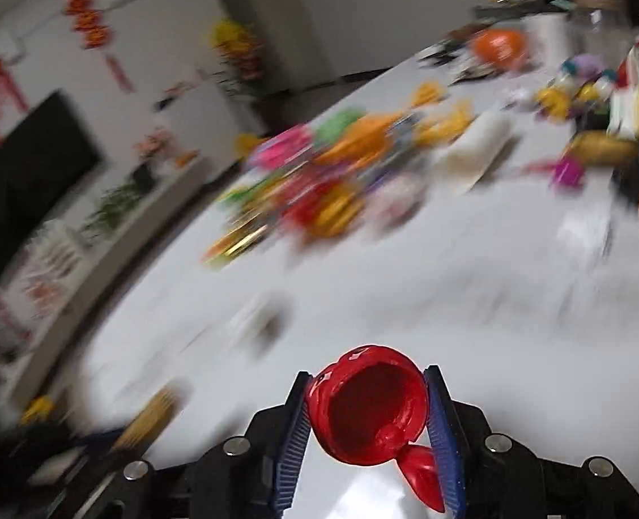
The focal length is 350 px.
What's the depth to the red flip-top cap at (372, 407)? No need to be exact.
4 in
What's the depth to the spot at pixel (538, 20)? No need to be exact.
15 in
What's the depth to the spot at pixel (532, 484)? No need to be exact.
2 in
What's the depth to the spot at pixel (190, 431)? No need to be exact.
9 in
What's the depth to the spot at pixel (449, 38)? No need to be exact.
25 in
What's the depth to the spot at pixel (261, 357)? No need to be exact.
10 in
